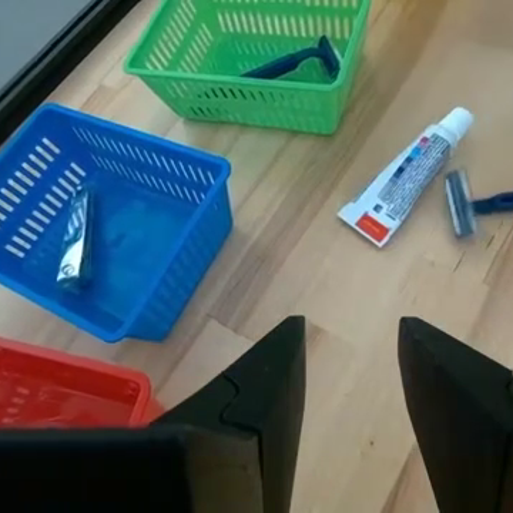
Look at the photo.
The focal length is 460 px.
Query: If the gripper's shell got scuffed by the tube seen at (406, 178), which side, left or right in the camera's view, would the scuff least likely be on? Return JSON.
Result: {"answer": "left"}
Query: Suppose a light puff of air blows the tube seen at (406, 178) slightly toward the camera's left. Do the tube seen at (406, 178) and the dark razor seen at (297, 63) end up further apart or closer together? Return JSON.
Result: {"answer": "closer together"}
